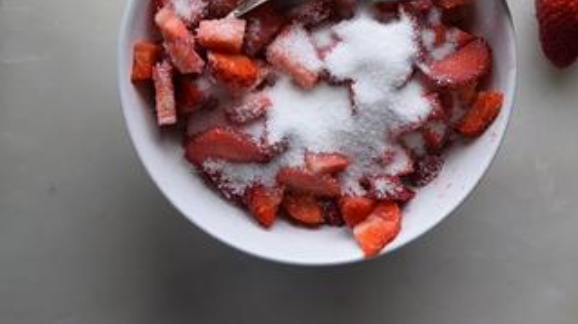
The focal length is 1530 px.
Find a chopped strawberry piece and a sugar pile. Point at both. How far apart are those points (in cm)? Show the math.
Chopped strawberry piece: at (223, 147), depth: about 57.1 cm
Sugar pile: at (346, 104), depth: about 57.9 cm
Offset in the image plane: about 4.8 cm
Depth offset = 57.9 - 57.1 = 0.8 cm
Total distance = sqrt(offset in the image plane^2 + depth offset^2) = sqrt(4.8^2 + 0.8^2) = 4.9 cm
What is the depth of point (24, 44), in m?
0.627
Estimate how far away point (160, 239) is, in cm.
62.9
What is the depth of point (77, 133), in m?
0.625
